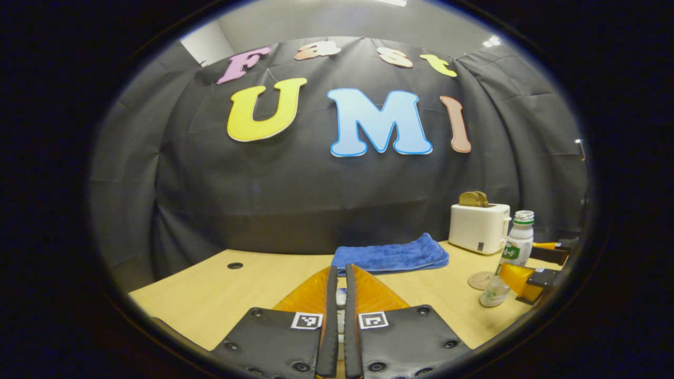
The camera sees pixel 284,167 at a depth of 55.1 cm.
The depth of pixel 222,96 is 53.8 cm.
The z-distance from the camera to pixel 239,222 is 55.6 cm.
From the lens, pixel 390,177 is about 55.9 cm away.
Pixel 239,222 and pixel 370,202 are 49.5 cm apart.
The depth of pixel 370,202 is 56.0 cm.
